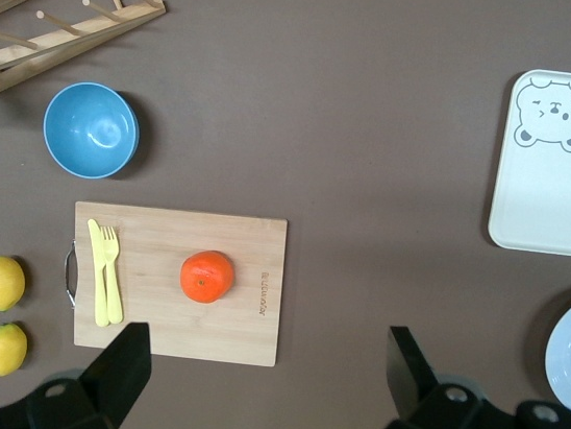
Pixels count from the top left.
### Held up at the same distance, which would hide a smaller area of the wall behind it, the orange at 206,271 or the cutting board at 232,329?
the orange

### If x were measured rightward from the left edge, which of the plate at 559,196 and the image centre would have the higher x, the object or the centre?
the object

### Sorting the image centre and the plate at 559,196 by x descending, which comes first, the centre or the object?
the object

### Would a positive result for the width of the orange at 206,271 minus the width of the cutting board at 232,329 indicate a calculation mistake?
yes

